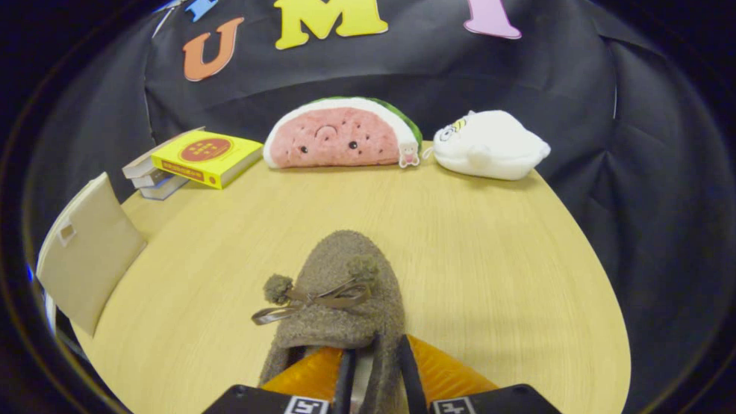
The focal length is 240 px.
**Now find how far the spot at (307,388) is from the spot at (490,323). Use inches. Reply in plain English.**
The distance of the spot at (490,323) from the spot at (307,388) is about 6.5 in.

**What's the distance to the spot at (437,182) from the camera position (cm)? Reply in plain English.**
The spot at (437,182) appears at a camera distance of 39.8 cm.

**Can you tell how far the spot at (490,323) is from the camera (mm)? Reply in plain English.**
The spot at (490,323) appears at a camera distance of 163 mm.

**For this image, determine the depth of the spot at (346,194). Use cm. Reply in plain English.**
The distance from the camera to the spot at (346,194) is 38.2 cm.

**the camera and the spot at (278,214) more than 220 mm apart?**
Yes

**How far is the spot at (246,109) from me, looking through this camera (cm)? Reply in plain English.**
The spot at (246,109) appears at a camera distance of 70.6 cm.

